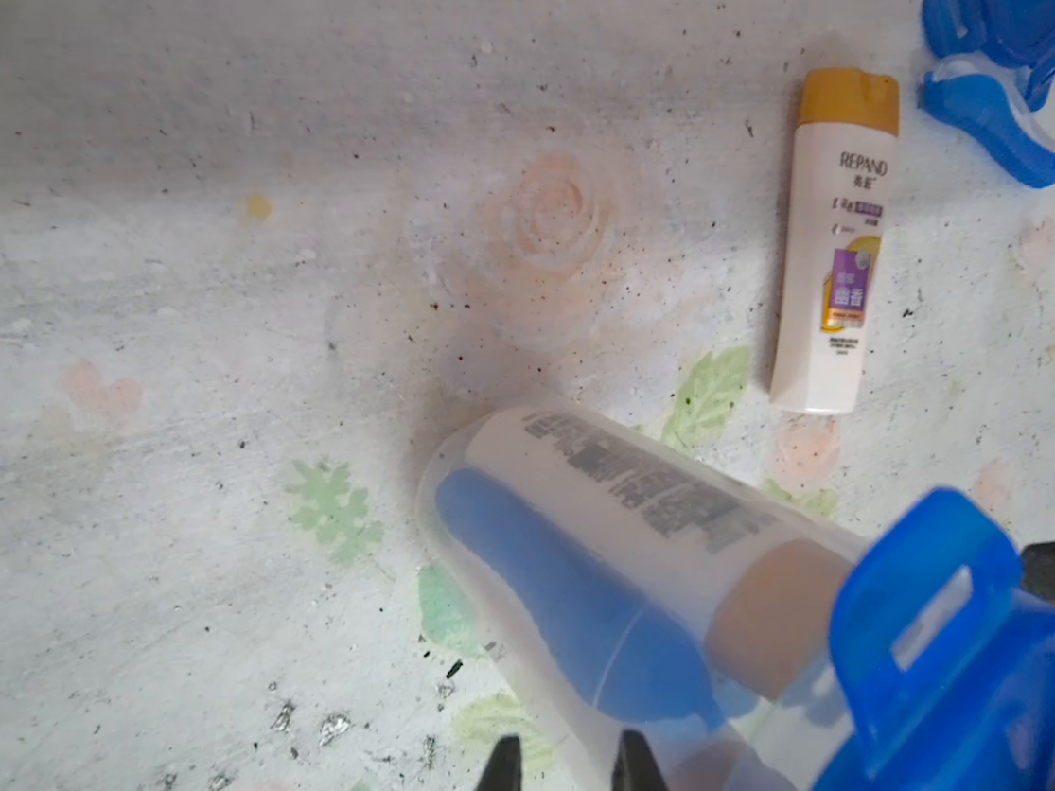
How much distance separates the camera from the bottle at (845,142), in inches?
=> 9.1
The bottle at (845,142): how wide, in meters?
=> 0.036
